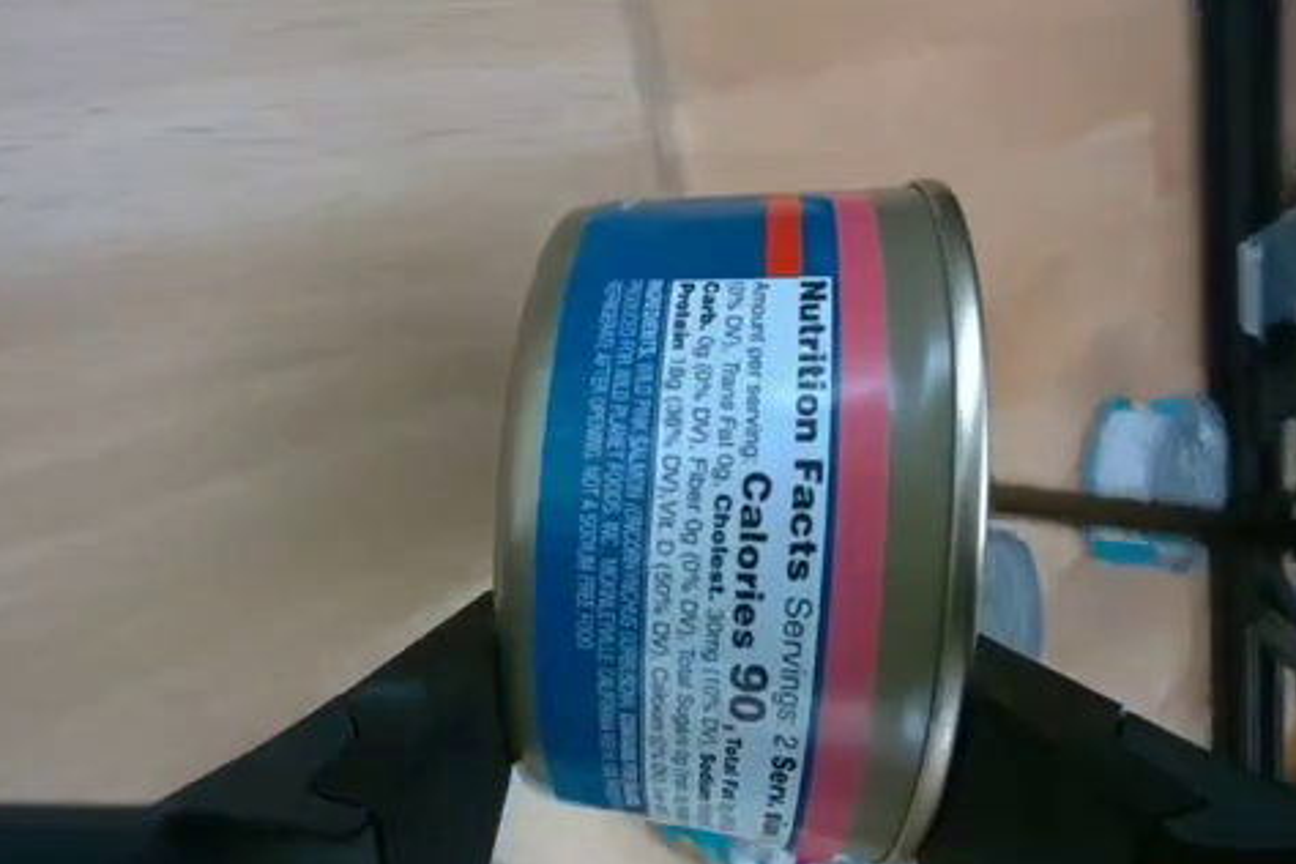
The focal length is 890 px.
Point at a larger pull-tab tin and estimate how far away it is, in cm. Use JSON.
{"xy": [747, 463], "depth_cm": 7.7}
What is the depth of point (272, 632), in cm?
17.8
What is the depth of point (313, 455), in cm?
17.8
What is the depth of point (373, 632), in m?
0.192
